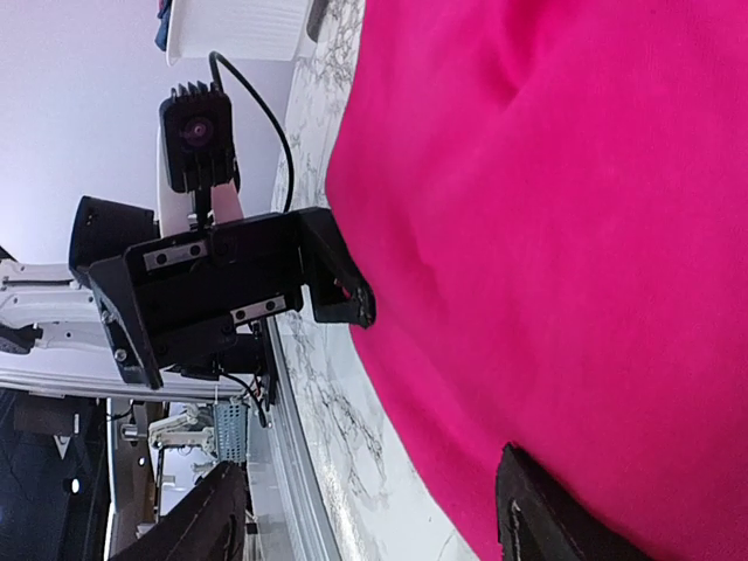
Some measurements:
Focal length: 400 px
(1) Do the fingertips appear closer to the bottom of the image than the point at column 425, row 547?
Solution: No.
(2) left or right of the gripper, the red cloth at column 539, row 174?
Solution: Right.
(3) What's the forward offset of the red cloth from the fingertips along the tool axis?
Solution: Around 0.026 m.
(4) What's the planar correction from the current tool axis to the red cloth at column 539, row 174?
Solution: 0.040 m to the right; 0.072 m up.
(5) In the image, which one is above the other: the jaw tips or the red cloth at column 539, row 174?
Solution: The red cloth at column 539, row 174.
